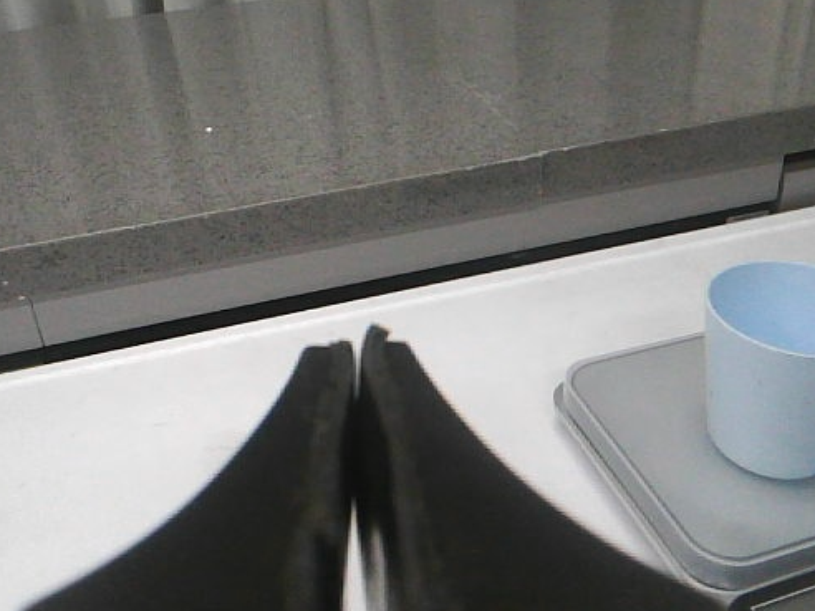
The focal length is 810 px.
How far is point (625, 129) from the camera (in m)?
0.61
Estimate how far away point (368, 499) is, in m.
0.10
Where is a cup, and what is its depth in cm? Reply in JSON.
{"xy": [792, 327], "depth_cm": 39.9}
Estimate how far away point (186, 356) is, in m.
0.57
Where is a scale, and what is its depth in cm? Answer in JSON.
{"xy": [789, 550], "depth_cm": 35.7}
